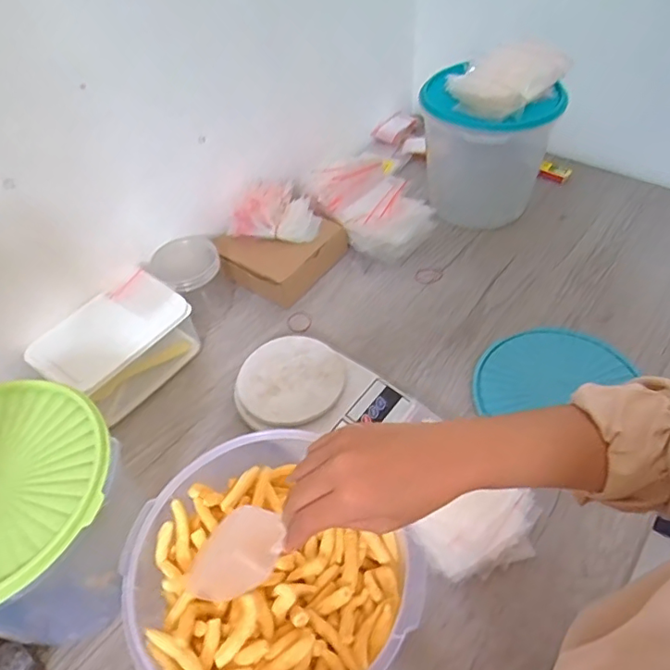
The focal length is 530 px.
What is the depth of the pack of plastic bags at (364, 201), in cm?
85.8
